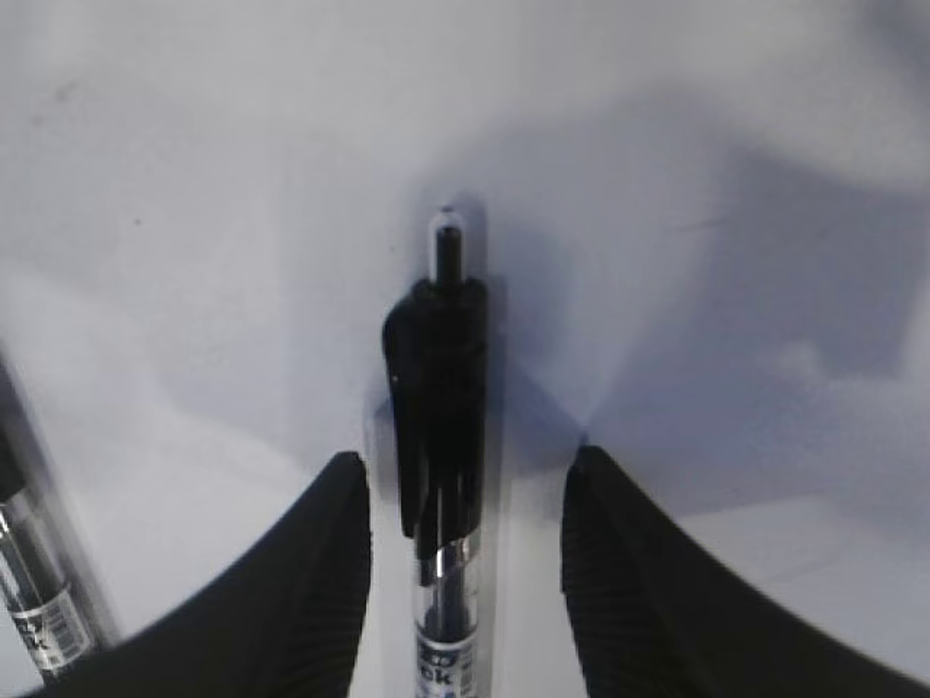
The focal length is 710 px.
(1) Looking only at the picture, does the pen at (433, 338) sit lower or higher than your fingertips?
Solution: higher
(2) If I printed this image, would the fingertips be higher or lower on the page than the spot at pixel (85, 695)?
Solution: higher
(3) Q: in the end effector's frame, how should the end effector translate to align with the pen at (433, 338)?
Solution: left 0.4cm / up 2.8cm
